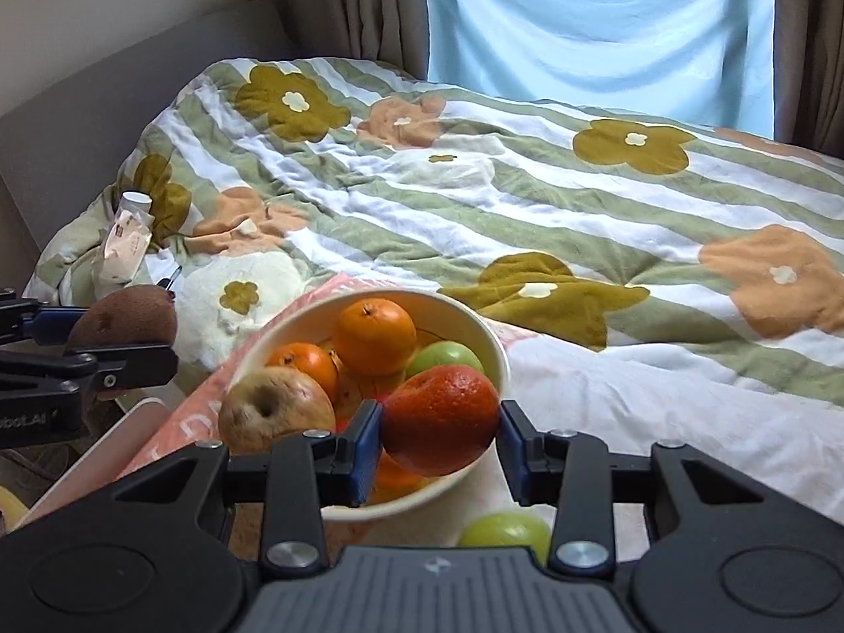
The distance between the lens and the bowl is 39 centimeters.
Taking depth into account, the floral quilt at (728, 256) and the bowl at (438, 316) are 57 centimeters apart.
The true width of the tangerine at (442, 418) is 4 centimeters.
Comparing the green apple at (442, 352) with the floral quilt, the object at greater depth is the floral quilt.
